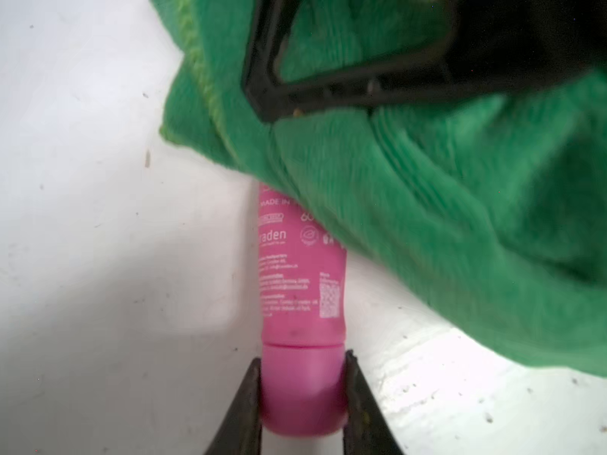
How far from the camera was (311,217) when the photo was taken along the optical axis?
0.087 m

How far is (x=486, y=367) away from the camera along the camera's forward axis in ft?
0.330

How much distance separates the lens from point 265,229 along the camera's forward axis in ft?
0.297

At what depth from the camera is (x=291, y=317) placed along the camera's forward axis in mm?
81

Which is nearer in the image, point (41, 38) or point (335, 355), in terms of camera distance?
point (335, 355)

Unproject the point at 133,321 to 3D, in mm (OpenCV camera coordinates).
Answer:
(-71, 37, 106)

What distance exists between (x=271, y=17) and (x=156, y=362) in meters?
0.120

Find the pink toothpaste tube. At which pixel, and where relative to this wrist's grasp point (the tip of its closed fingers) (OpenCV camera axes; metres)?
(302, 284), offset (0.001, -0.032, -0.012)

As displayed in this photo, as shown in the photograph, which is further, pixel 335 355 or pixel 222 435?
pixel 335 355

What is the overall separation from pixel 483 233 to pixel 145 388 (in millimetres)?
128

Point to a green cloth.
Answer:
[467, 204]

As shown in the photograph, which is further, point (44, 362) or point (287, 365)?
point (44, 362)

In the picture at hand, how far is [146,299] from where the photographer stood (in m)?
0.107

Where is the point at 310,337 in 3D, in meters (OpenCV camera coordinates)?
(0.002, 0.032, 0.080)

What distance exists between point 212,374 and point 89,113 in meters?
0.126

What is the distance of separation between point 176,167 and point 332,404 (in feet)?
0.353

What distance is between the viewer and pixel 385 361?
0.102m

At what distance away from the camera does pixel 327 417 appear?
79 millimetres

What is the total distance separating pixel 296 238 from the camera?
0.086m
